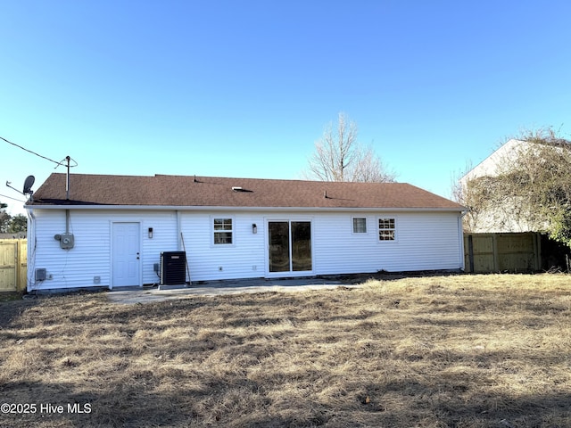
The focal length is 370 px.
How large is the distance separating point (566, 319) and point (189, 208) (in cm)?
1014

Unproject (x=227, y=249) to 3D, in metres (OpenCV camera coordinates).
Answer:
(-2.04, 1.23, 12.75)

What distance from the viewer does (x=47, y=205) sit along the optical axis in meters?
10.7

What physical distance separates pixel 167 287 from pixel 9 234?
28.3m

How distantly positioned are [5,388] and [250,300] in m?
5.42

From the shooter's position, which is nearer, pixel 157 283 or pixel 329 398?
pixel 329 398

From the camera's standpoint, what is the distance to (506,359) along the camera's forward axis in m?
4.25

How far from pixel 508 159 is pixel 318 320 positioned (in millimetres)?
14892

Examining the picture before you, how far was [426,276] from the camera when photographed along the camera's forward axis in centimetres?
1341

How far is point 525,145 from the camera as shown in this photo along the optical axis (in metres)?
16.0

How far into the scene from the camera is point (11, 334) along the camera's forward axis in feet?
19.1

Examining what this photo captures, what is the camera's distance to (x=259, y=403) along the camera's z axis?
3.23 m

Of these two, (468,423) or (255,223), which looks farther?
(255,223)

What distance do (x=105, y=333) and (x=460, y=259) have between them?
549 inches

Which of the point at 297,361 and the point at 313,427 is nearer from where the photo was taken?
the point at 313,427

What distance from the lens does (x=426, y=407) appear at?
3.10 metres

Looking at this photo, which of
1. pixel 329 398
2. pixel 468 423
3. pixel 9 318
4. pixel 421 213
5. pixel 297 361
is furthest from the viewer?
pixel 421 213

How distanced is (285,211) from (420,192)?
285 inches

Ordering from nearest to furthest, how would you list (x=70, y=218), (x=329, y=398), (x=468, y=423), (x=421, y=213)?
(x=468, y=423)
(x=329, y=398)
(x=70, y=218)
(x=421, y=213)

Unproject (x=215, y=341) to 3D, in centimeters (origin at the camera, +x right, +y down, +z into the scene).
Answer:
(-101, 183, 526)

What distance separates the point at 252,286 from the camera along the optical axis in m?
11.2

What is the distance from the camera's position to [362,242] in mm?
14164

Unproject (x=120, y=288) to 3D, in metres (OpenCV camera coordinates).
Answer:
(-5.19, 2.35, 11.52)
